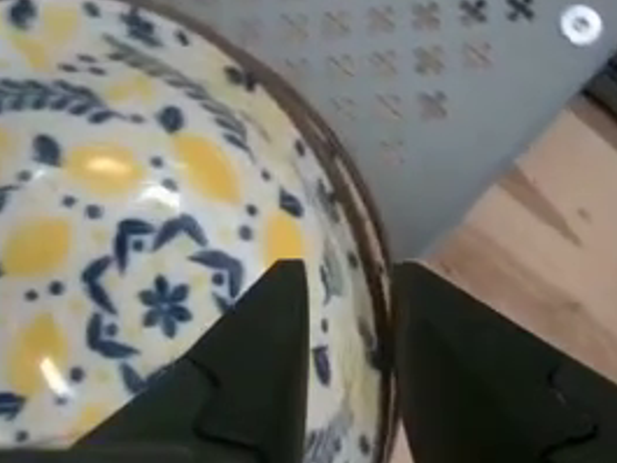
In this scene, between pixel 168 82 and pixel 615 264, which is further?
pixel 615 264

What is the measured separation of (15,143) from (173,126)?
0.105 ft

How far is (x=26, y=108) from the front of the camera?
13.7 cm

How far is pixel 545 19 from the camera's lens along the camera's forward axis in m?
0.18

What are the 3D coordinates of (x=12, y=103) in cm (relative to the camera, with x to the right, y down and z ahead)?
(-5.5, -2.4, 13.7)

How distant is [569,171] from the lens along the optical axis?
30.8 cm

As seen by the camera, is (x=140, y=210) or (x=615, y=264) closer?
(x=140, y=210)

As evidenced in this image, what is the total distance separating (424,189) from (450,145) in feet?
0.04

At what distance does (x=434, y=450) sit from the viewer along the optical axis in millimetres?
89

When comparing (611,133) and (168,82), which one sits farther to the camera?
(611,133)

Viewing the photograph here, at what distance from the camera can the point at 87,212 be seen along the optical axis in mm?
146

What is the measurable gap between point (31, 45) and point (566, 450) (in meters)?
0.11

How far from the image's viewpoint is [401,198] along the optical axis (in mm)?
184

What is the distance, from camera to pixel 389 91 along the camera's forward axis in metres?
0.18

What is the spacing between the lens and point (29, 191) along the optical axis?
0.15m

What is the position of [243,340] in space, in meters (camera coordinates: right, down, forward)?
(-0.007, 0.011, 0.080)

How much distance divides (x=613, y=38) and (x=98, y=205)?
123mm
